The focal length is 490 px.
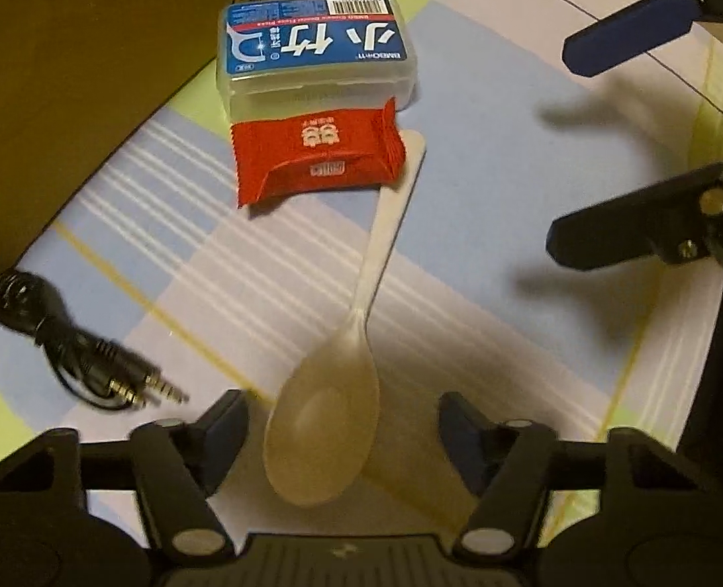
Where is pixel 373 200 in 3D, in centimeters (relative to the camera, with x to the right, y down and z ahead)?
(0.4, -3.6, 18.8)

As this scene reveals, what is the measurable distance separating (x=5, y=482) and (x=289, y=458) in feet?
0.319

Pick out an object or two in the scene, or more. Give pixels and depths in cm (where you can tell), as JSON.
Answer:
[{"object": "red snack packet", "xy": [316, 151], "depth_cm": 17.1}, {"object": "white plastic spoon", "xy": [353, 363], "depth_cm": 16.6}, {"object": "coiled black audio cable", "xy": [81, 350]}, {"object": "blue label", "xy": [316, 49], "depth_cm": 17.5}, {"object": "cardboard box", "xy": [21, 92], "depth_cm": 12.0}]

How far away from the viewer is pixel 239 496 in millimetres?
149

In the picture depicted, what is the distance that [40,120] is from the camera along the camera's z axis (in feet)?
0.442

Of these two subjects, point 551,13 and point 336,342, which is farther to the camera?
point 551,13

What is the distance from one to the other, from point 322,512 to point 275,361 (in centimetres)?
5.3

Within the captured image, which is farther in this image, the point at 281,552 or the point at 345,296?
the point at 345,296

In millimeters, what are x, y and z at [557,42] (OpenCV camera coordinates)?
(109, -139, 234)

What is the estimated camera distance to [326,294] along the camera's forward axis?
174mm

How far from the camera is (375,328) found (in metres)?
0.173

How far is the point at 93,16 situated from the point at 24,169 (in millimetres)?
58

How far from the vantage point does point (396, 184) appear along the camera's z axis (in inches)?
7.47

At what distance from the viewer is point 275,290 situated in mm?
173

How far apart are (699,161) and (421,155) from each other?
167mm

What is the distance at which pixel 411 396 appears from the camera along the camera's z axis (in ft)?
0.545

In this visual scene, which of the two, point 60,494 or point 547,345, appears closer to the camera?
point 60,494

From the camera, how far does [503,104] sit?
212mm
